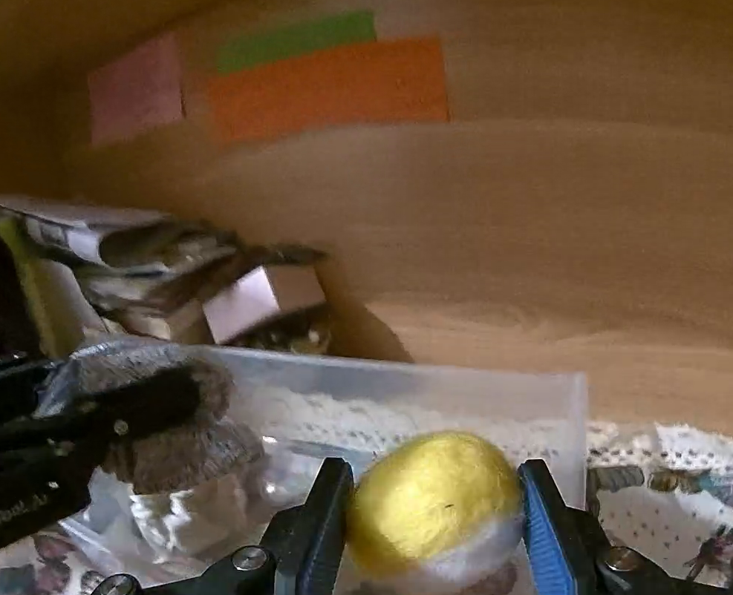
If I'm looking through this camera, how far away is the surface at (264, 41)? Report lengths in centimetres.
32.1 centimetres
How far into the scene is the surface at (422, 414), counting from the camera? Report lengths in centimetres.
28.2 centimetres
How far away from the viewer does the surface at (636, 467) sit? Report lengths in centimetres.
22.1 centimetres
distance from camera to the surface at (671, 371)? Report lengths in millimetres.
297 millimetres
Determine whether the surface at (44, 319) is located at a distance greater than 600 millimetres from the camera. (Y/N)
N
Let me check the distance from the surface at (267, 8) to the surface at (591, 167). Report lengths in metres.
0.272 metres
